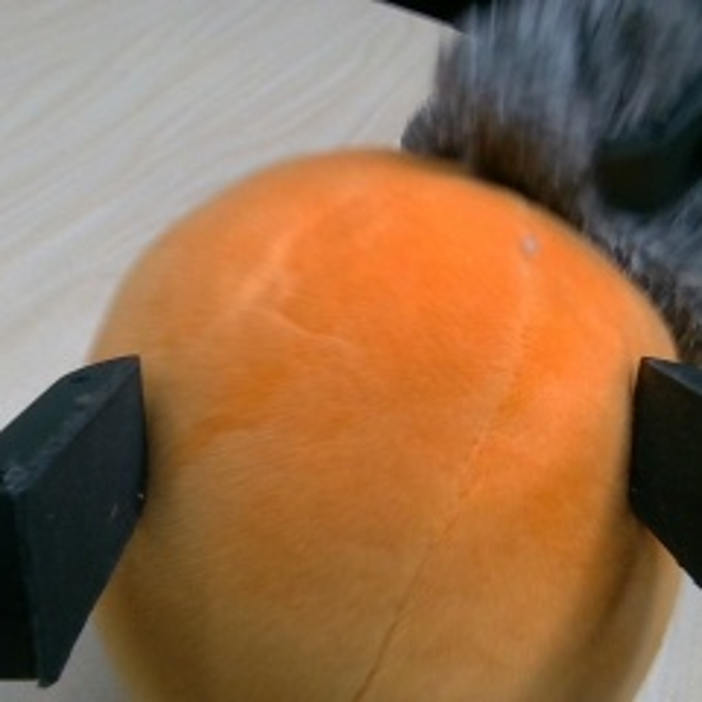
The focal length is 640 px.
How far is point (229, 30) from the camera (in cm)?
37.5
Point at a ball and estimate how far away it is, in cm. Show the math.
Pixel: (384, 381)
Edges: (150, 424), (627, 424)
Size in pixels = 627 - 150 = 477 px
Real size ~ 7.0 cm
Depth = focal length * real size / size in pixels = 640 * 7.0 / 477 = 9.4 cm
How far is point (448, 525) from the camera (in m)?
0.083
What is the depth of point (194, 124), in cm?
30.1
